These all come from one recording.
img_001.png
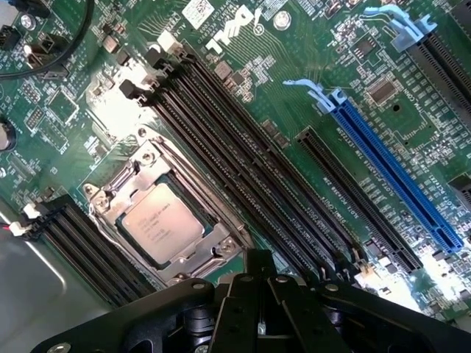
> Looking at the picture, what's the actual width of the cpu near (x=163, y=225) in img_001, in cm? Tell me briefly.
It's about 4.0 cm across.
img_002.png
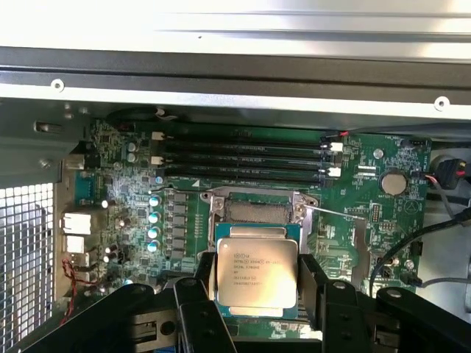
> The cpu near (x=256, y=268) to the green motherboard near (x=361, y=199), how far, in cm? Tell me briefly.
About 15.5 cm, straight-line.
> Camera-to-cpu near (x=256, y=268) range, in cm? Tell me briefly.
I'd estimate 14.0 cm.
